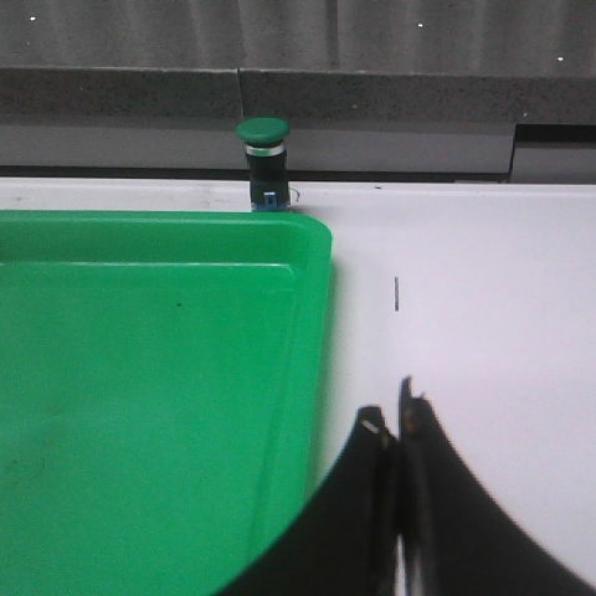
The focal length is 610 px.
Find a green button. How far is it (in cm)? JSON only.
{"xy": [257, 130], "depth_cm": 43.3}
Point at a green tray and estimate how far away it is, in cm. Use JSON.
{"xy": [158, 335], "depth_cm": 35.8}
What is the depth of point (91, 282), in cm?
39.9
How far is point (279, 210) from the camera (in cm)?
45.8
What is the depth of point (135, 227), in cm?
40.9
